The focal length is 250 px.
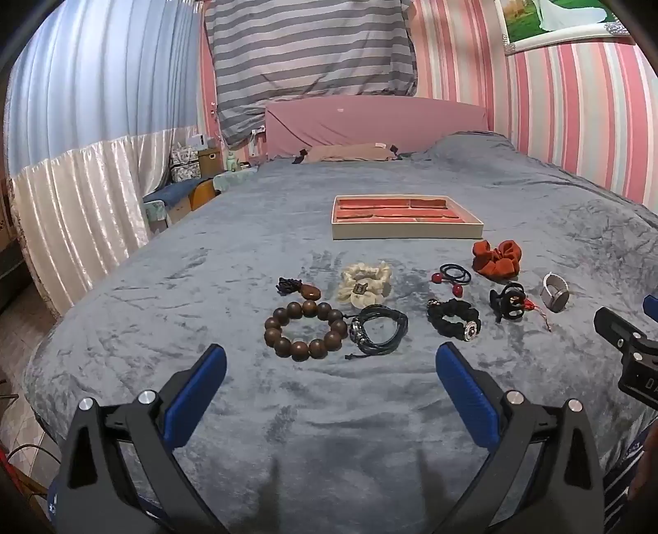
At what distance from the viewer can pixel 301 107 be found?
1822 mm

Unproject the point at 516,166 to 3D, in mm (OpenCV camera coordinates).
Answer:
(835, -459, 837)

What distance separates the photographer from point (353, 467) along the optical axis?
14.8 cm

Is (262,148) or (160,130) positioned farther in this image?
(262,148)

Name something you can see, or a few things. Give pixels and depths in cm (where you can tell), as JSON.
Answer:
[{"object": "grey velvet bedspread", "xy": [247, 255], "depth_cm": 47.3}, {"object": "dark braided cord bracelet", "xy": [381, 331]}, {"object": "cream scrunchie", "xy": [364, 284], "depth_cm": 34.6}, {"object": "brown wooden bead bracelet", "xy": [306, 331]}]

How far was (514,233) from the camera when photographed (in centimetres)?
50.0

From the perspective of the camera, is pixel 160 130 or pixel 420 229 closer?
pixel 420 229

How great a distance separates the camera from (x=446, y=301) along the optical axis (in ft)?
1.01

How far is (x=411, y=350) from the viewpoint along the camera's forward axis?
0.25 m

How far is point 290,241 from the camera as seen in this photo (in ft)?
1.70

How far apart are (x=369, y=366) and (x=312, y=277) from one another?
192mm

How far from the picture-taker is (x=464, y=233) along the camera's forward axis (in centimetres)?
48.4

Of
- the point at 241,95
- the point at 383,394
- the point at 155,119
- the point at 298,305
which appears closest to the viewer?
the point at 383,394

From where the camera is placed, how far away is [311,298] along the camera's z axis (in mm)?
345

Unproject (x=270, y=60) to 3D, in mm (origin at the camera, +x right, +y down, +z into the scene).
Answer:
(-505, -1773, 1560)

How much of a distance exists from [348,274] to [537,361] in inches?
10.82

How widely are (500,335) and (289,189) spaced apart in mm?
878

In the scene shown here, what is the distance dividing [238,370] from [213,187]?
207.4cm
